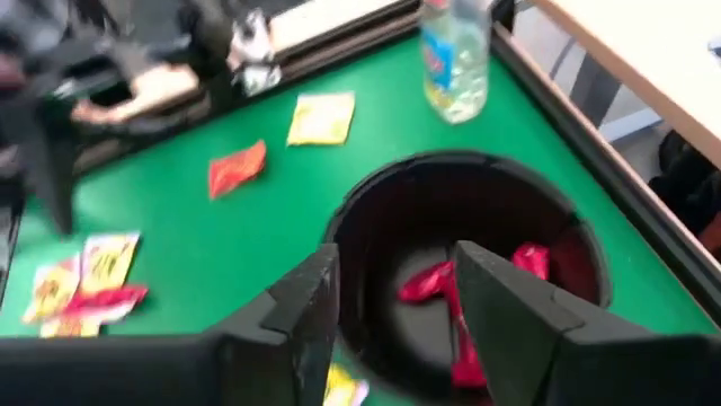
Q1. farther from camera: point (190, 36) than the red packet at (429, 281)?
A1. yes

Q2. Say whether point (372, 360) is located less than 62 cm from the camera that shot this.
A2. yes

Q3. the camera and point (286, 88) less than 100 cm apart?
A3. yes

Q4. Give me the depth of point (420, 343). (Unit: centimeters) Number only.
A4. 32.1

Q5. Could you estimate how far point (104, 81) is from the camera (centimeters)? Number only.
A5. 22.4

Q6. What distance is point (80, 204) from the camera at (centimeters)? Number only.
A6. 52.4

